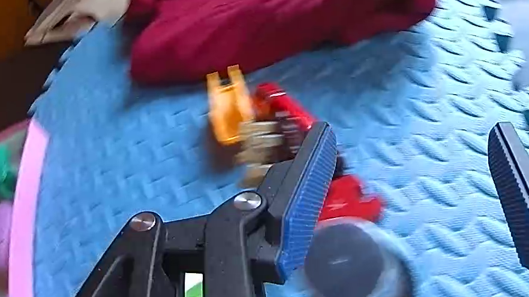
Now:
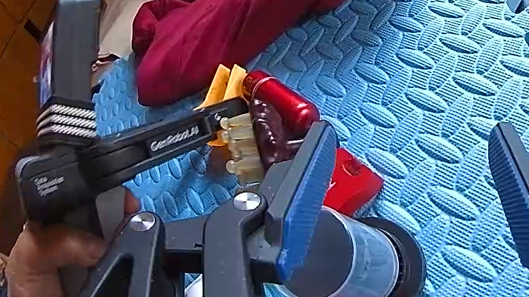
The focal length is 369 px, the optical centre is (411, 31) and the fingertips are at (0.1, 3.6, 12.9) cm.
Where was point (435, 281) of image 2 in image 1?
out of view
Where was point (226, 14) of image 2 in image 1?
[245, 19]
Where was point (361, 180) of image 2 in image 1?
[364, 206]
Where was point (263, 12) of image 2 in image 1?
[286, 29]
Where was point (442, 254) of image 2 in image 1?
[433, 282]
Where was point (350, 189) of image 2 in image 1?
[352, 213]
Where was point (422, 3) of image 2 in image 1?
[433, 62]
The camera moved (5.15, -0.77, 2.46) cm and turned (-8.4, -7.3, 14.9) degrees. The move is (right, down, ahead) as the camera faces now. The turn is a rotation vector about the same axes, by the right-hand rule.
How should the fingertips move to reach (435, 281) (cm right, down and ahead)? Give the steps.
Same point in image 1: out of view, so can't triangulate
Depth ≈ 15.2 cm
Right of the camera ≈ 1.2 cm
Down from the camera ≈ 12.4 cm
Offset = (right, down, depth) − fingertips = (1.2, 12.4, 15.2) − (0.1, 3.6, 12.9) = (1.1, 8.8, 2.3) cm
Between the fingers? no
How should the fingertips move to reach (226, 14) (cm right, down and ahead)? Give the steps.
Same point in image 1: (245, 19)
Lens distortion: too large to triangulate
Depth ≈ 30.7 cm
Right of the camera ≈ -16.9 cm
Down from the camera ≈ -1.6 cm
Offset = (right, down, depth) − fingertips = (-16.9, -1.6, 30.7) − (0.1, 3.6, 12.9) = (-17.0, -5.2, 17.8) cm
Between the fingers? no
